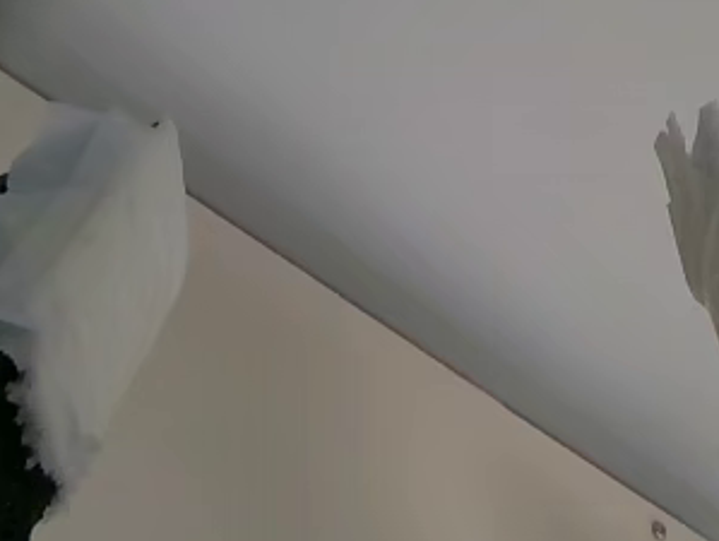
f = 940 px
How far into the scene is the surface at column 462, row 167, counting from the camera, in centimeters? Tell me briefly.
Maybe 54.1 centimetres.

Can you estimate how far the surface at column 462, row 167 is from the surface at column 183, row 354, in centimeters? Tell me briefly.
About 18.3 centimetres apart.

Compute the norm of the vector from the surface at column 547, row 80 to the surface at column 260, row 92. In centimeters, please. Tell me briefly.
approx 16.1 centimetres

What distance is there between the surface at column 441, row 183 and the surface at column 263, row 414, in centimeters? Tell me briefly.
They're about 16.3 centimetres apart.

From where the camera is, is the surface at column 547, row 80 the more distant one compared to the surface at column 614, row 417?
No.

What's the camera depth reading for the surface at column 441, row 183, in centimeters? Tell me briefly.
55.5 centimetres.

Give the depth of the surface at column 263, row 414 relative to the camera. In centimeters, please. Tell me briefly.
I'd say 52.4 centimetres.

